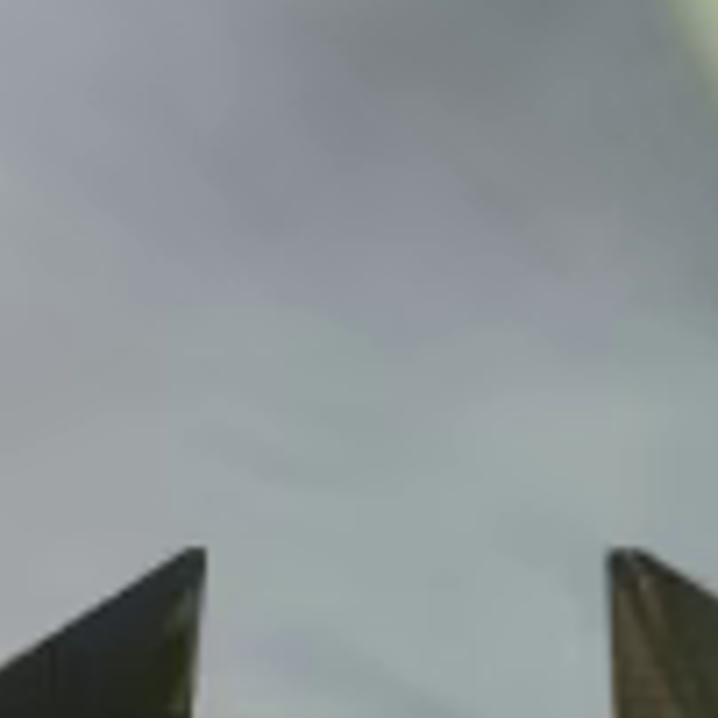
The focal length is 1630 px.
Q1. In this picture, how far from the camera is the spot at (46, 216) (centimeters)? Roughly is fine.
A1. ~29 centimeters

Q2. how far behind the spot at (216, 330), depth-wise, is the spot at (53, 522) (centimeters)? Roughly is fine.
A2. ~5 centimeters

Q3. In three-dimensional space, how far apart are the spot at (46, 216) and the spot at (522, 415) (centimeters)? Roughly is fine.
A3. ~10 centimeters

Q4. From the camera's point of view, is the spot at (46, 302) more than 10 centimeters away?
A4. yep

